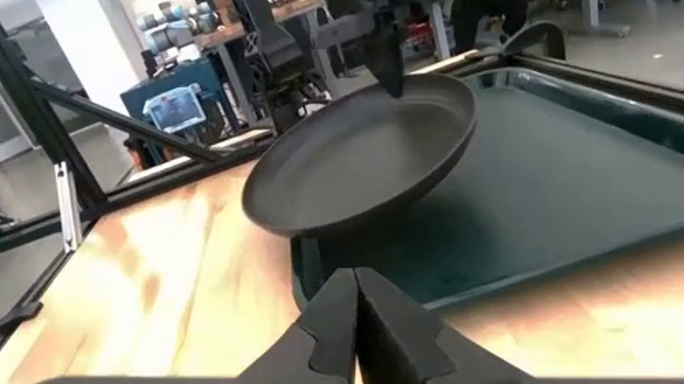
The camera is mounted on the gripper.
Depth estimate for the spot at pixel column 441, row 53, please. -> 108.9in
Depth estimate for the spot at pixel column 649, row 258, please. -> 11.1in
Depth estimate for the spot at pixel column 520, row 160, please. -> 17.2in
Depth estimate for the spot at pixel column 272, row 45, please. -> 25.9in
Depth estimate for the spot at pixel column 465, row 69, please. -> 26.6in
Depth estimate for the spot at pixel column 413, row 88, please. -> 20.0in
